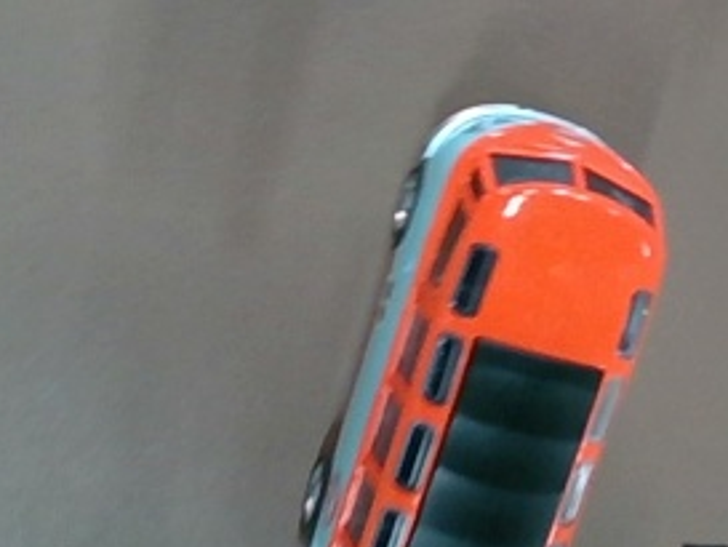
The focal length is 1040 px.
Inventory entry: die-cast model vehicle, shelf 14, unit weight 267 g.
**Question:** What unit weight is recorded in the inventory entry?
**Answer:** The recorded unit weight is 267 g.

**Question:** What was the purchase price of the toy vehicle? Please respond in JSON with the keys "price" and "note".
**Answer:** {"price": null, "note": "The purchase price cannot be determined from the photo."}

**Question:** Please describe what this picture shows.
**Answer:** The picture shows a toy van or bus with an orange top and pale blue lower body, seen from above on a plain greyish-brown surface.

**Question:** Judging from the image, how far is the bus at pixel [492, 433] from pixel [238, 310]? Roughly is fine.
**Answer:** Roughly 70mm in a straight line.

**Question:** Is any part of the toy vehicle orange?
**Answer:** Yes, the upper part of the toy vehicle is orange.

